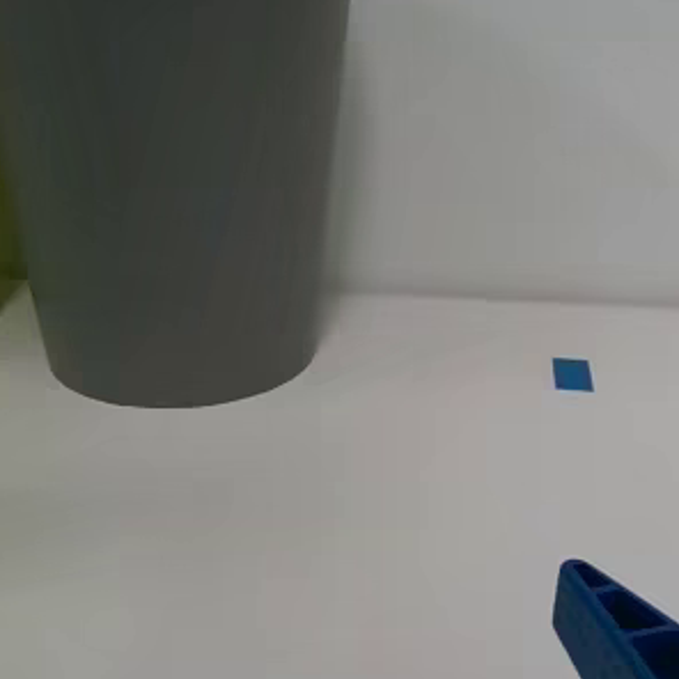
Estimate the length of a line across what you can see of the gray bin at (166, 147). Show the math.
Actual size ≈ 15.9 cm
Edges: (7, 172), (330, 159)
Apparent size = sqrt((330 - 7)^2 + (172 - 159)^2) = 323 px
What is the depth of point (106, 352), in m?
0.457
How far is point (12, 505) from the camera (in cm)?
39.0
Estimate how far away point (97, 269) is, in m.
0.434
